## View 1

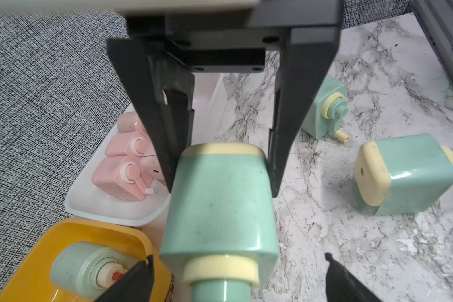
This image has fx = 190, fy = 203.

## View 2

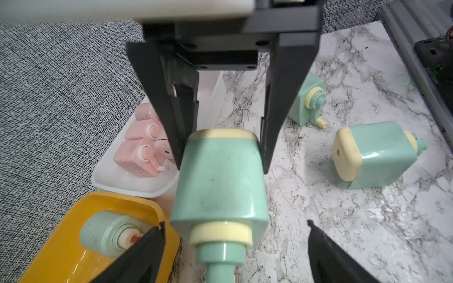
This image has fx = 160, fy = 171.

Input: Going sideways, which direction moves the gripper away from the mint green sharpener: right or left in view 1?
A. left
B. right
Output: A
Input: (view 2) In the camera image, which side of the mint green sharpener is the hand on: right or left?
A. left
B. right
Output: A
